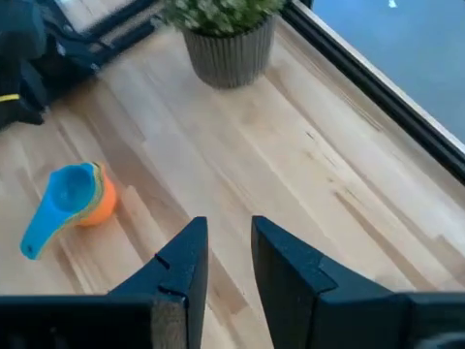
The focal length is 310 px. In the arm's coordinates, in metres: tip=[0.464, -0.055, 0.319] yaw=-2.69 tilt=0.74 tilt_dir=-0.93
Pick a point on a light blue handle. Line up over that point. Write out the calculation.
Light blue handle: pixel (71, 189)
Where the gripper would land: (251, 278)
Gap right in the image ≈ -0.233 m
Gap up in the image ≈ 0.112 m
Image right, in the arm's axes = (cos(yaw), sin(yaw)) = (cos(-2.69), sin(-2.69)) = (-0.900, -0.436)
Image up, in the arm's axes = (-sin(yaw), cos(yaw)) = (0.436, -0.900)
Move = gap right × image right + gap up × image up = -0.233 × (-0.900, -0.436) + 0.112 × (0.436, -0.900) = (0.259, 0.001) m
Target = tip + move = (0.464, -0.055) + (0.259, 0.001) = (0.723, -0.054) m
Distance to move = √(0.259² + 0.001²) = 0.259 m
Lined up before the move (within 0.02 m)? 0.259 ≥ 0.02, so no
